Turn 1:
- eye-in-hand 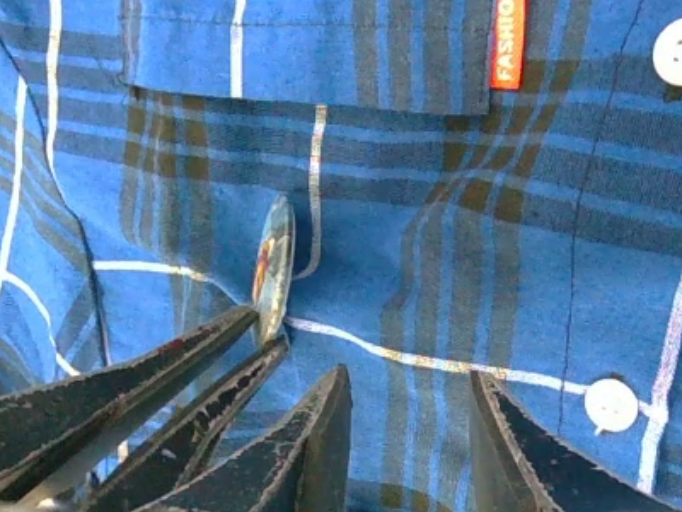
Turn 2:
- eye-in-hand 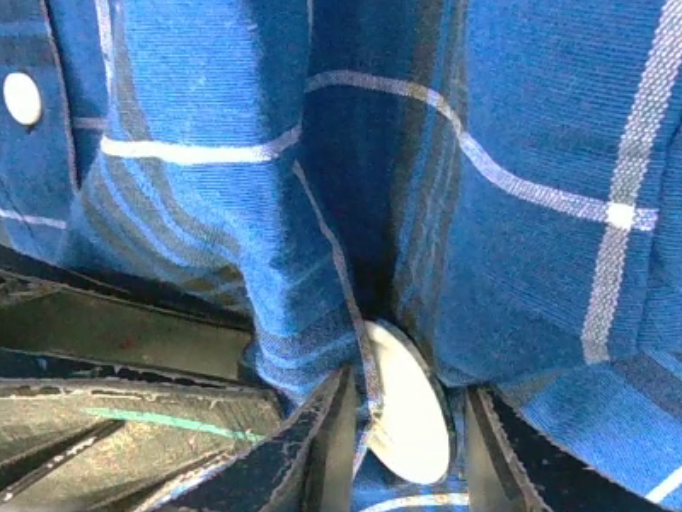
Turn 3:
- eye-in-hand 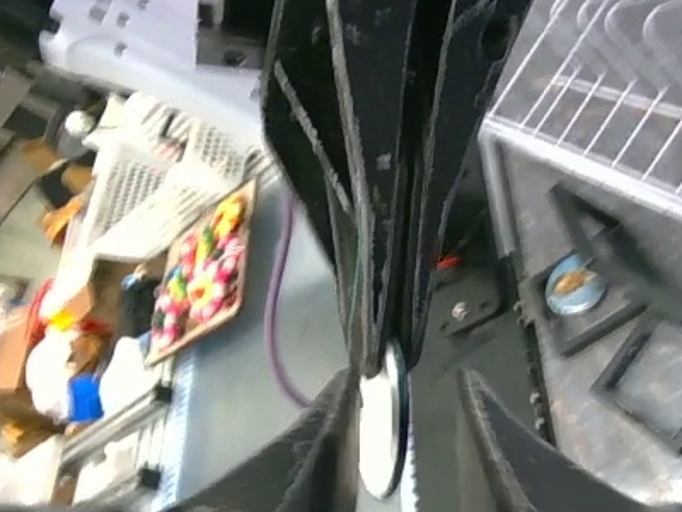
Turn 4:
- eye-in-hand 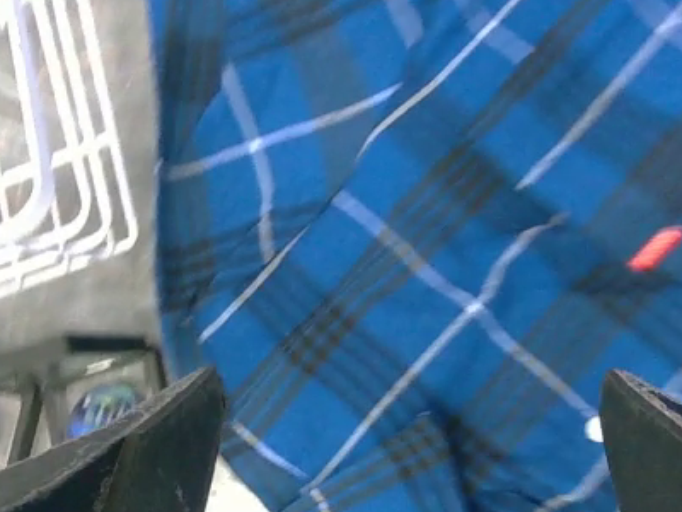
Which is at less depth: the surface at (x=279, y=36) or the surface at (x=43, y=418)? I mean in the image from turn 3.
The surface at (x=279, y=36)
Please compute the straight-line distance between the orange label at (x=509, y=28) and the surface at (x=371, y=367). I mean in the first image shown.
9.6 centimeters
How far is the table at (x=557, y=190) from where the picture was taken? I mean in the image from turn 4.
32.5 centimeters
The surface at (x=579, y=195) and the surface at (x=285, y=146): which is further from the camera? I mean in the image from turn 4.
The surface at (x=285, y=146)
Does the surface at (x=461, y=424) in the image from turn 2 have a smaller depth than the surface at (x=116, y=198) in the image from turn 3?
Yes
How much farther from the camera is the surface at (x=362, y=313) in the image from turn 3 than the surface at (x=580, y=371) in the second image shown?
2.7 centimeters
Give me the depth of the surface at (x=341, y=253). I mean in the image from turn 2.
13.7 centimeters
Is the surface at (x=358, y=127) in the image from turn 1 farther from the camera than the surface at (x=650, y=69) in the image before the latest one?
No
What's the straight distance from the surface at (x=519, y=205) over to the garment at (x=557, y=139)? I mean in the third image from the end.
1.2 centimeters
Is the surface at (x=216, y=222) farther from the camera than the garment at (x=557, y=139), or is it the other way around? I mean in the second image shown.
The surface at (x=216, y=222)
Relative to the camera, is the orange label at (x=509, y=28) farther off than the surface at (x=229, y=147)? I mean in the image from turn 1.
No
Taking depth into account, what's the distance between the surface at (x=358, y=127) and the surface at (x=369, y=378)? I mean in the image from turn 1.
6.9 centimeters
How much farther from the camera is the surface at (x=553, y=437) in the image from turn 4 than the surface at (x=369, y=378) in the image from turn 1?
11.6 centimeters
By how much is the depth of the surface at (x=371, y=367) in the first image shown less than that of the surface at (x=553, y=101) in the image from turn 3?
34.0 centimeters
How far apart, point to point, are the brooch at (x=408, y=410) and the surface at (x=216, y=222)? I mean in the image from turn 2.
5.8 centimeters
